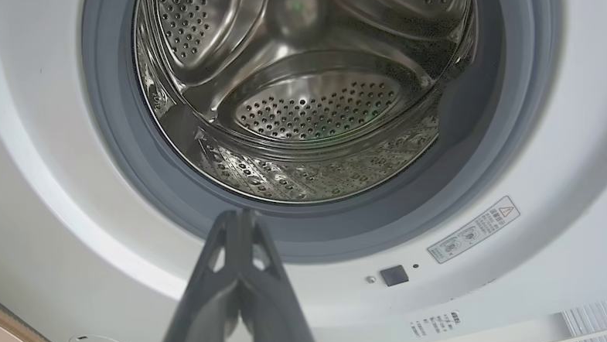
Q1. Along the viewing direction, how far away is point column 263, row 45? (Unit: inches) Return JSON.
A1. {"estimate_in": 25.7}

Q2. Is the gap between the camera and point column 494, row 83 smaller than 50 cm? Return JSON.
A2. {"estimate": true}

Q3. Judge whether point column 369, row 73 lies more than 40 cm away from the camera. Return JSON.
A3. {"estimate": true}

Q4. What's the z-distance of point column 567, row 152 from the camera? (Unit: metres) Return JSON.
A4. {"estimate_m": 0.319}

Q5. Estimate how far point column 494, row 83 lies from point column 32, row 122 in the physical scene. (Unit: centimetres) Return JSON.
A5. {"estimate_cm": 37.8}

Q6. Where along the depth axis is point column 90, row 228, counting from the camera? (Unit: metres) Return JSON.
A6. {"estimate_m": 0.360}

